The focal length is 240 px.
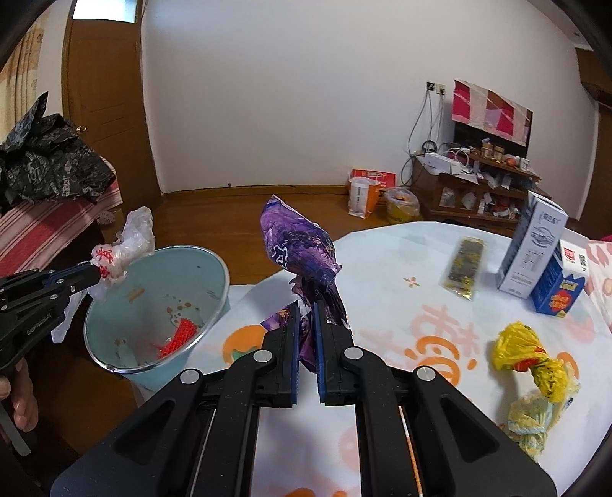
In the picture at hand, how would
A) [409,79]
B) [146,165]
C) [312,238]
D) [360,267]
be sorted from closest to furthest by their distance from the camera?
[312,238]
[360,267]
[409,79]
[146,165]

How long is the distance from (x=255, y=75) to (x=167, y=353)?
1939 mm

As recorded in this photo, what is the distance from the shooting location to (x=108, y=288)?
0.17m

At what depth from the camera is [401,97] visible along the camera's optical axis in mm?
1470

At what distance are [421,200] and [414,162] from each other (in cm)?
35.5

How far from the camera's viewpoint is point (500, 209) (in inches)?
58.14

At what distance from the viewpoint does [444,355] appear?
0.17m

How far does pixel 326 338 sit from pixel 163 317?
1.320 feet

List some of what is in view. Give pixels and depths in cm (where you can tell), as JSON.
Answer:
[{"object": "purple foil wrapper", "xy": [298, 249], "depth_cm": 16.5}, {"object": "yellow crumpled bag", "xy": [529, 355]}, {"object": "flat patterned packet", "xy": [464, 267], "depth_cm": 25.2}]

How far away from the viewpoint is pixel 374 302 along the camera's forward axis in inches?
9.02

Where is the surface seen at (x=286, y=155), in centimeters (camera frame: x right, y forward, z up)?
(-13.5, 187.7, 79.8)

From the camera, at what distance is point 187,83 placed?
1.47 meters

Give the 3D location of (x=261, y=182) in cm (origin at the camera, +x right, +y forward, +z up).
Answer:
(-37.4, 204.0, 61.0)

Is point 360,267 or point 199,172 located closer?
point 360,267

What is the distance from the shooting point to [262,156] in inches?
74.56

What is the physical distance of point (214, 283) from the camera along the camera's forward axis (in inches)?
13.75

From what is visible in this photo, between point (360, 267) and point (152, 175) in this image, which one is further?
point (152, 175)

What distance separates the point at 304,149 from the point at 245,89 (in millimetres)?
723
